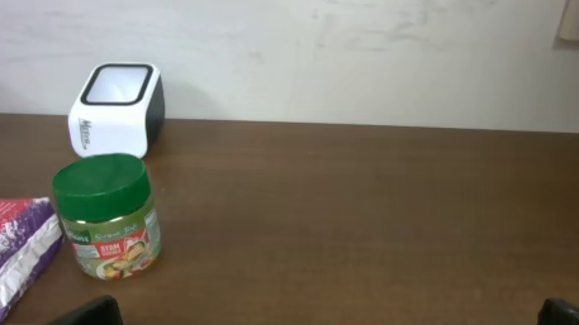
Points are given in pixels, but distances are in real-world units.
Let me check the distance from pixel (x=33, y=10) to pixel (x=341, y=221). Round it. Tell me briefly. Straight-line distance, pixel (x=33, y=10) to pixel (x=341, y=221): 51 cm.
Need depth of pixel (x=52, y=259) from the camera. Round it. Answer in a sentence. Pixel (x=52, y=259) appears at a camera distance of 37 cm.
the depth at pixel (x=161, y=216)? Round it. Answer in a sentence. Pixel (x=161, y=216) appears at a camera distance of 42 cm.
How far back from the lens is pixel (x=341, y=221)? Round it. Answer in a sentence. Looking through the camera, pixel (x=341, y=221) is about 41 cm away.
